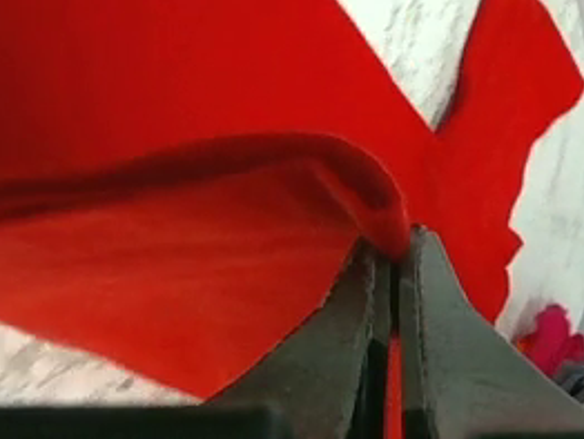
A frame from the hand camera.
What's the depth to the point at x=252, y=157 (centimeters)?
About 15.9 cm.
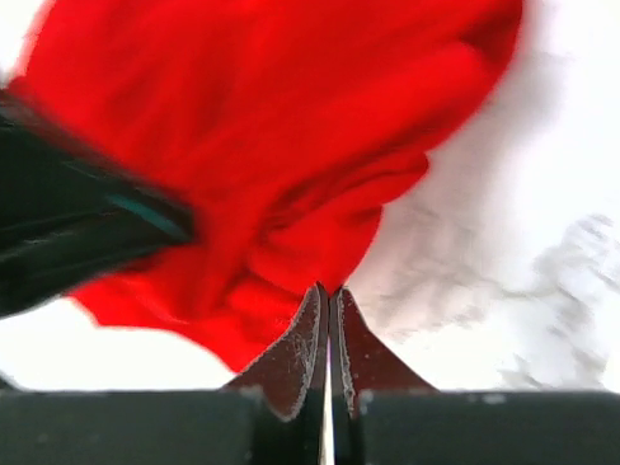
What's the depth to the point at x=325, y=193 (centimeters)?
About 23.4 cm.
